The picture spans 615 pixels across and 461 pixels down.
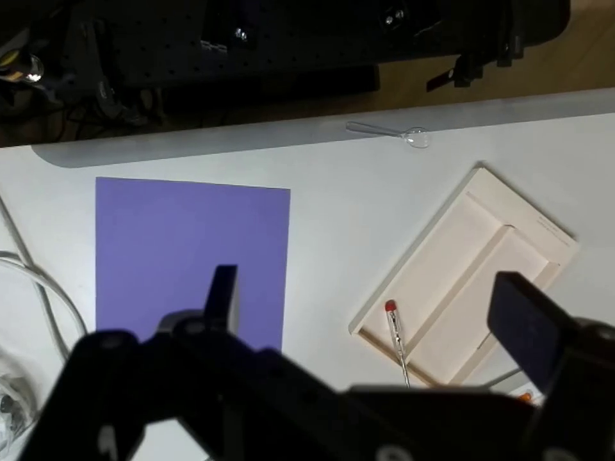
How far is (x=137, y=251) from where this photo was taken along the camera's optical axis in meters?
0.625

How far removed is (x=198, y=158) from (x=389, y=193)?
26.6 cm

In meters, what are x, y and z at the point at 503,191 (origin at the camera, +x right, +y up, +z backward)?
(0.274, 0.055, -0.680)

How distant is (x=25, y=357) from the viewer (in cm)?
62.7

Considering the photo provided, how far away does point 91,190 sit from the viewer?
0.604 m

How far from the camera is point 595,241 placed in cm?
71.5

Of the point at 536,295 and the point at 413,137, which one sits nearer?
the point at 536,295

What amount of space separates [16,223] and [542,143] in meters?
0.723

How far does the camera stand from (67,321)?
62.6 centimetres

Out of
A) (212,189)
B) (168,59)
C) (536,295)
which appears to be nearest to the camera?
(536,295)

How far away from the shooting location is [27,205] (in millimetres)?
596

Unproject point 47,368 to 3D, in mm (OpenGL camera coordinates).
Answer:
(-363, -192, -633)

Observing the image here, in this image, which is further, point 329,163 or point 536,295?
point 329,163

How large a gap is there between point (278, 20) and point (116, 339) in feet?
1.799

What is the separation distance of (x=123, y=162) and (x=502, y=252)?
543mm

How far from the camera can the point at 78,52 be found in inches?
20.50

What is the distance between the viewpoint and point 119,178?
0.607 metres

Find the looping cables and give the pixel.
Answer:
[11, 221]
